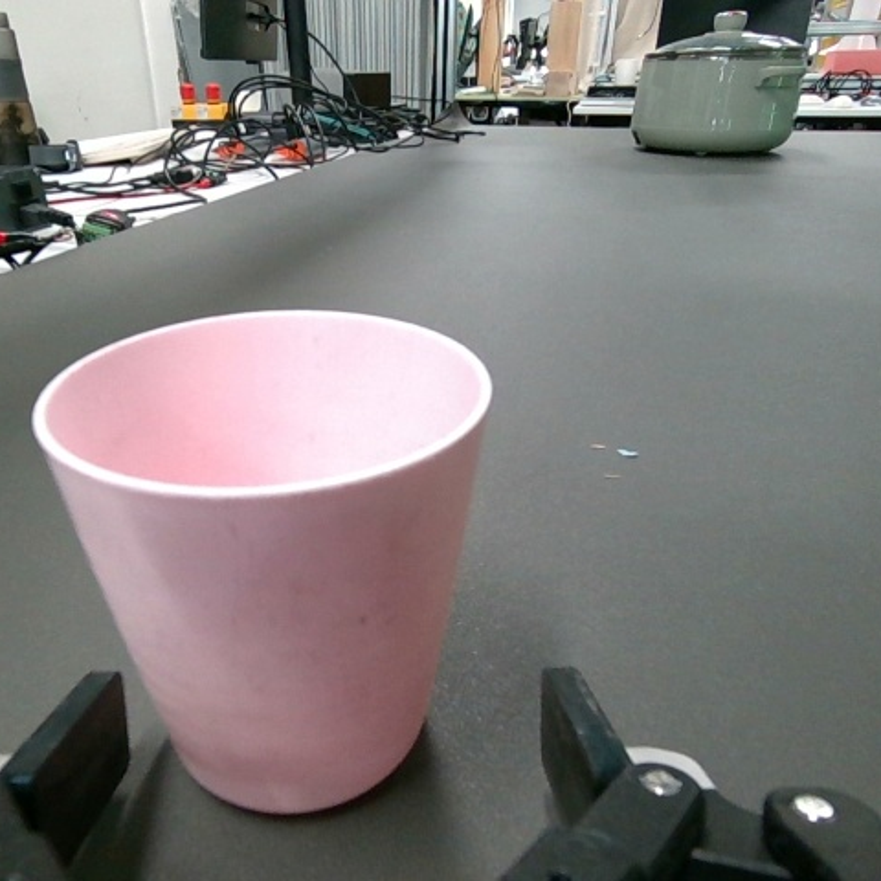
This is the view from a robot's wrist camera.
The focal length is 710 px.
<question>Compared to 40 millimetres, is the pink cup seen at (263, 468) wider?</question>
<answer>Yes.</answer>
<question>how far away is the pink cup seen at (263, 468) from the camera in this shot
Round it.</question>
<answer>About 16 centimetres.</answer>
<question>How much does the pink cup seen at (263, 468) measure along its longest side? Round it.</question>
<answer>About 10 centimetres.</answer>
